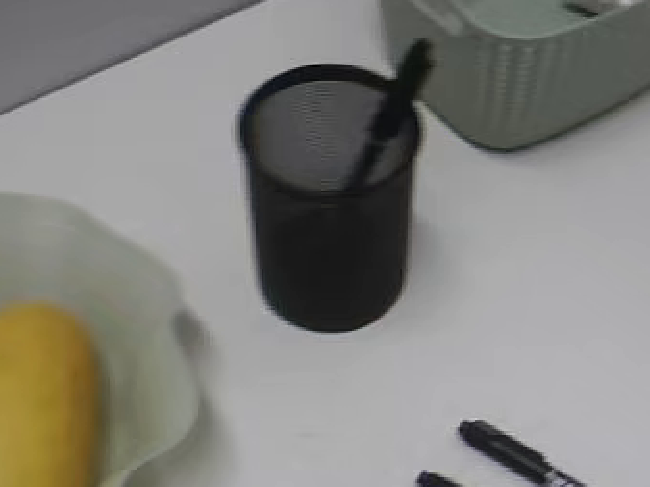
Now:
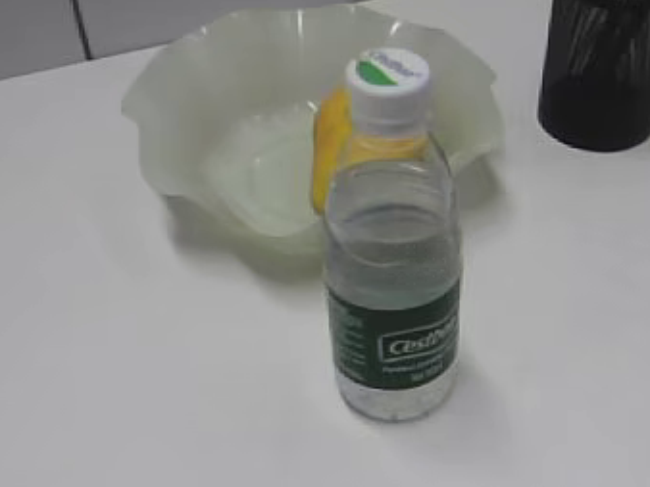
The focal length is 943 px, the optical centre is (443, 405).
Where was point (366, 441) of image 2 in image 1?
out of view
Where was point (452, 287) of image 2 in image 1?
out of view
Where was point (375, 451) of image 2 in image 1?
out of view
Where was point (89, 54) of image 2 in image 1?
out of view
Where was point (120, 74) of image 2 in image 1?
out of view
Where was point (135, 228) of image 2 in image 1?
out of view
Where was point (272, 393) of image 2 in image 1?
out of view
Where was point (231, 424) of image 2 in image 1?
out of view
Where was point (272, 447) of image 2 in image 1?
out of view
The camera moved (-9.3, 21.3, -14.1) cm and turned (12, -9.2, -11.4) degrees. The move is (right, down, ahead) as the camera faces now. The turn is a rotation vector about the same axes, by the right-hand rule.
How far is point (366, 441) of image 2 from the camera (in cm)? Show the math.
Same point in image 1: out of view, so can't triangulate
Depth by eye ≈ 44.4 cm
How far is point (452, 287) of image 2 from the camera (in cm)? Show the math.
Same point in image 1: out of view, so can't triangulate
Depth by eye ≈ 40.6 cm
